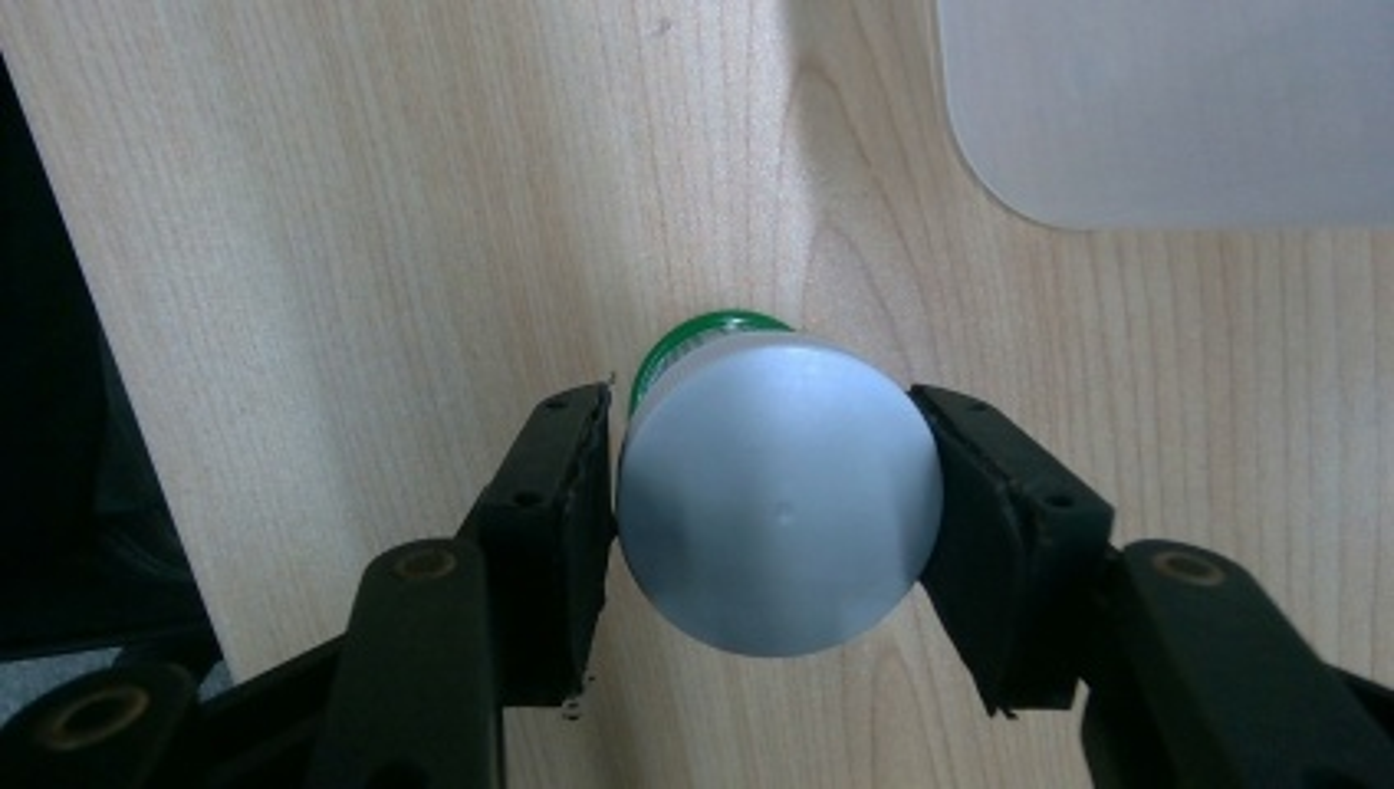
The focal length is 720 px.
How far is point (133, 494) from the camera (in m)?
0.24
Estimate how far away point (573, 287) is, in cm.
13.3
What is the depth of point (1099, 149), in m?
0.13
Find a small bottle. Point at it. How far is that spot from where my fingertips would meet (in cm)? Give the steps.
Where the fingertips would meet: pixel (752, 435), depth ≈ 11.2 cm
Small bottle: pixel (780, 484), depth ≈ 8.1 cm
Forward = object depth - fingertip depth = 8.1 - 11.2 = -3.1 cm
Right of the fingertips ≈ 0.1 cm
Down from the fingertips ≈ 0.4 cm
Straight-line distance = √(forward² + right² + down²) = √((-3.1)² + 0.1² + 0.4²) = 3.1 cm
